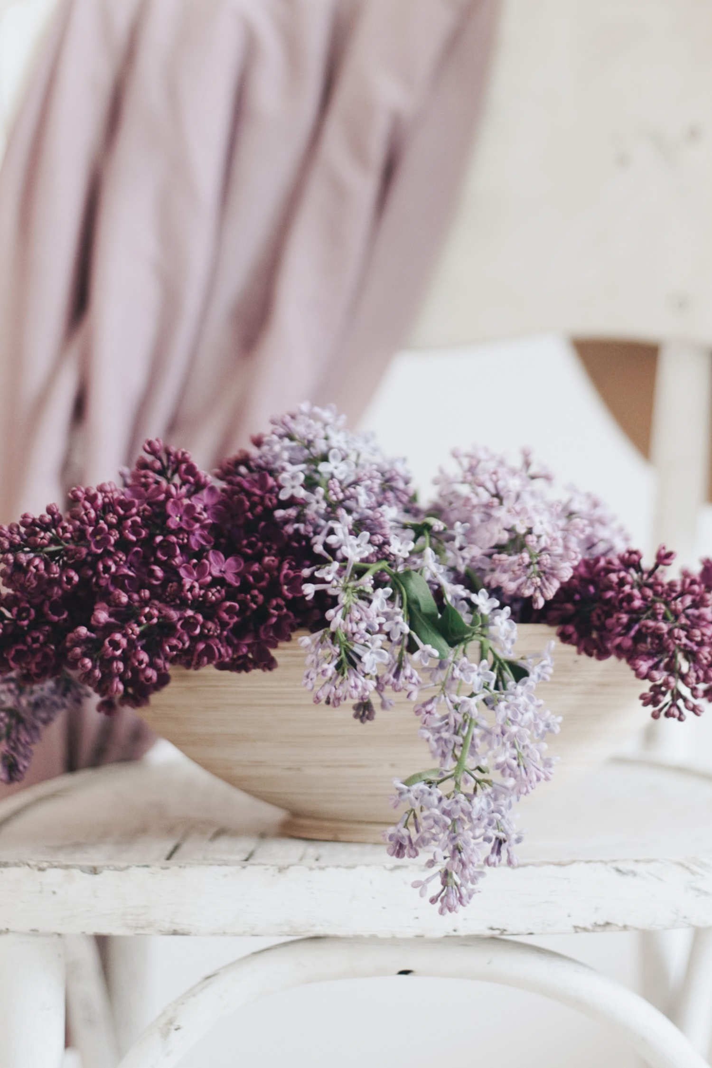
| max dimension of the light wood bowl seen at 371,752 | 0.240 metres |
